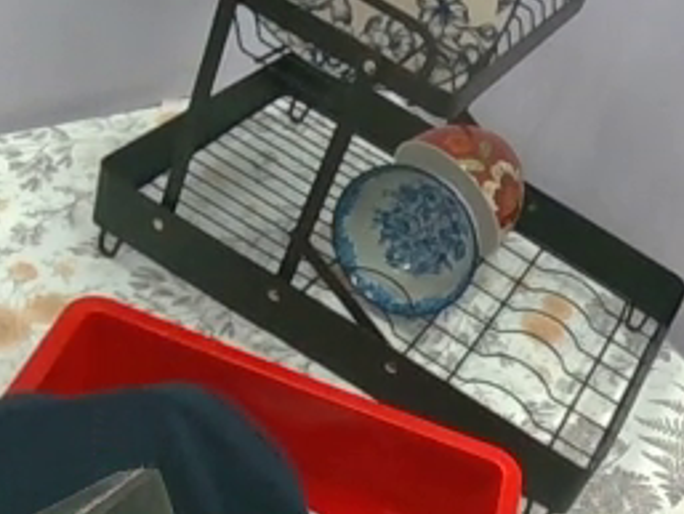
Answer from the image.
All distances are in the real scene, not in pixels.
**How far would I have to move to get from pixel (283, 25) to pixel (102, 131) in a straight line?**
0.312 metres.

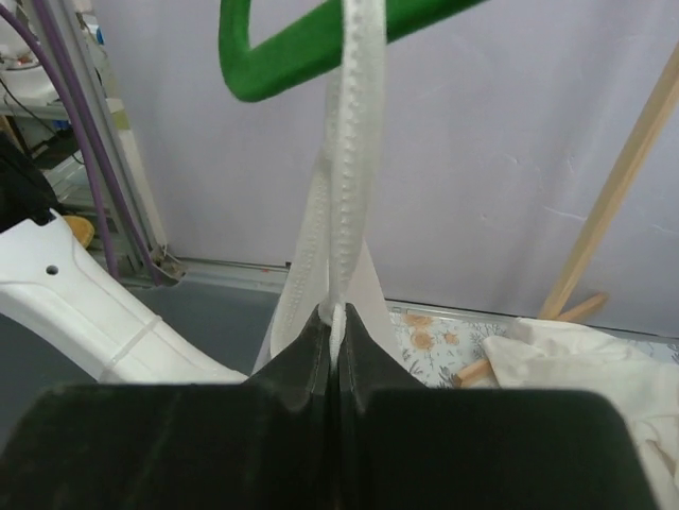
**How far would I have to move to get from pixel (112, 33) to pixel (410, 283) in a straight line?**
0.483 metres.

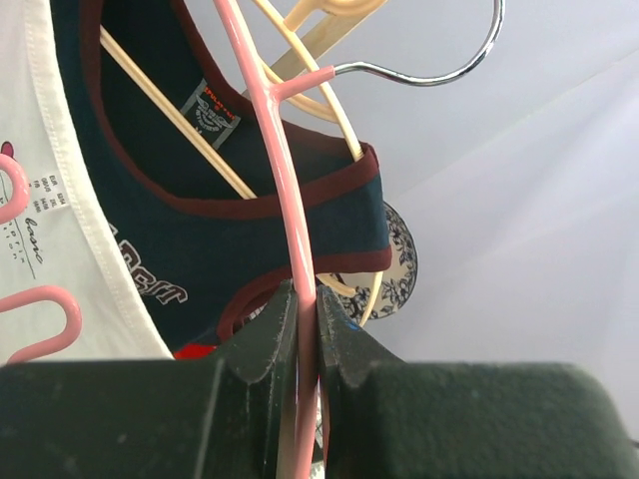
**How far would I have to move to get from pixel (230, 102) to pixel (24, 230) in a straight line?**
0.175 metres.

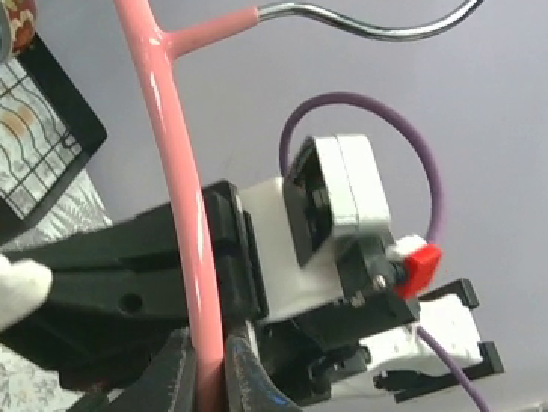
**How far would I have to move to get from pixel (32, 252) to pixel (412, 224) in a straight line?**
0.667 metres.

